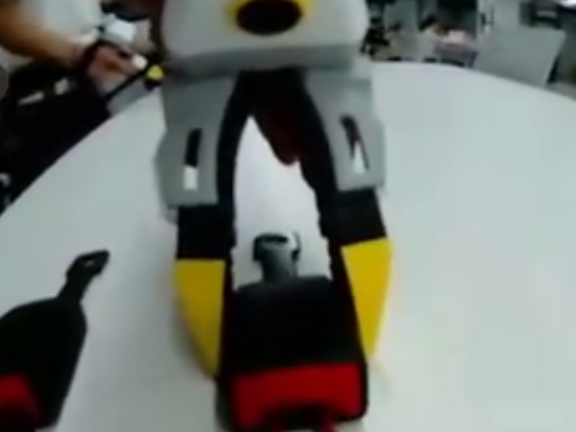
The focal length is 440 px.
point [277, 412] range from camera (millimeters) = 137
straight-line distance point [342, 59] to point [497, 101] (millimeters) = 777
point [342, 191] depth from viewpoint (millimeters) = 176
